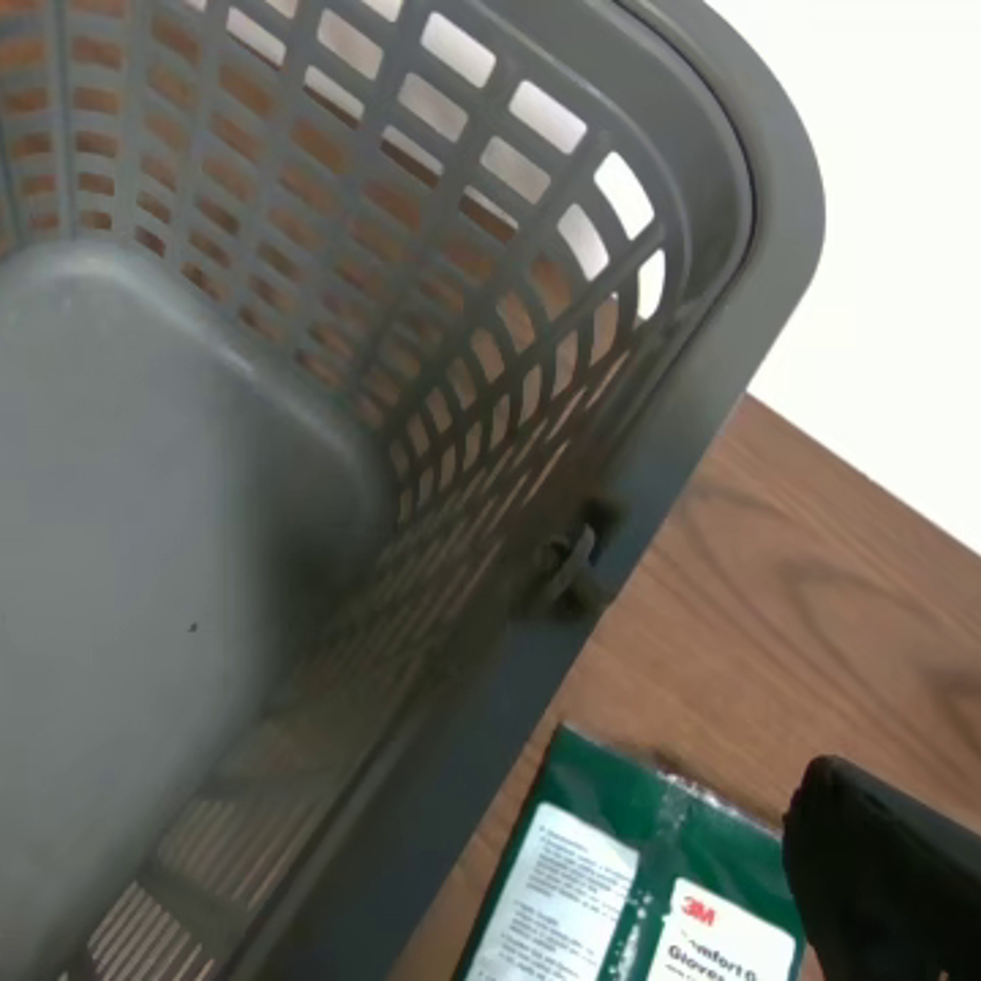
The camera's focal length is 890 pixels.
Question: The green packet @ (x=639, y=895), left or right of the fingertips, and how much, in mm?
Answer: right by 117 millimetres

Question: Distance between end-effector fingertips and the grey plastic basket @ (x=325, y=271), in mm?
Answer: about 319 millimetres

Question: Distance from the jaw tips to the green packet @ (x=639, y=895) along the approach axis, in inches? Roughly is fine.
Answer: about 8 inches

